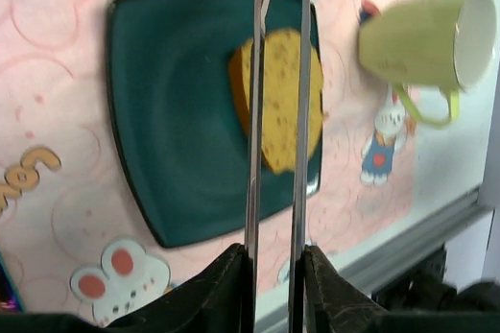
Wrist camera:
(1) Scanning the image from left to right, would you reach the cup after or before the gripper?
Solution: After
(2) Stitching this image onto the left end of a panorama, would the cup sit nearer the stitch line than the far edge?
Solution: Yes
